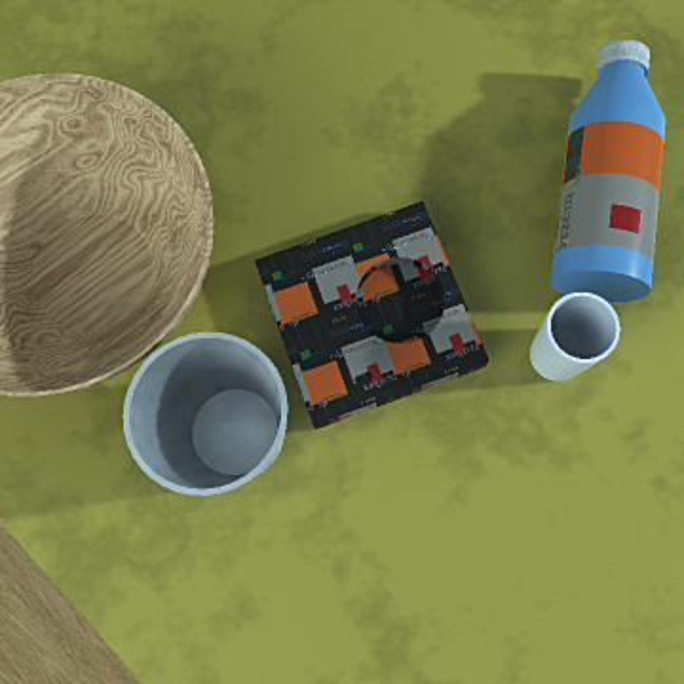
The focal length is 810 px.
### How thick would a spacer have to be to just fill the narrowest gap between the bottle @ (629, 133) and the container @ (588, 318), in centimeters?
1.7 centimeters

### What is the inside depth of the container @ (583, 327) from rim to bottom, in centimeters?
5.8 centimeters

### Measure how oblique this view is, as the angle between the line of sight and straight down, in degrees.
14 deg

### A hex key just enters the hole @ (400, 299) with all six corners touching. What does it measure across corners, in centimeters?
5.2 centimeters

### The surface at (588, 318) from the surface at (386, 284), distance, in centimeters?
11.9 centimeters

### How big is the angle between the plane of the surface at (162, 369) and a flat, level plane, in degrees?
81 deg

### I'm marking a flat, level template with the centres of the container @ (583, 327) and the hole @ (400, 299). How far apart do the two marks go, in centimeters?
9.7 centimeters

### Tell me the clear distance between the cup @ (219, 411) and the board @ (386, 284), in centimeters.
1.3 centimeters

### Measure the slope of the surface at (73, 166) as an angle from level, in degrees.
48 deg

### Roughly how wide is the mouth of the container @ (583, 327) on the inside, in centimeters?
3.4 centimeters

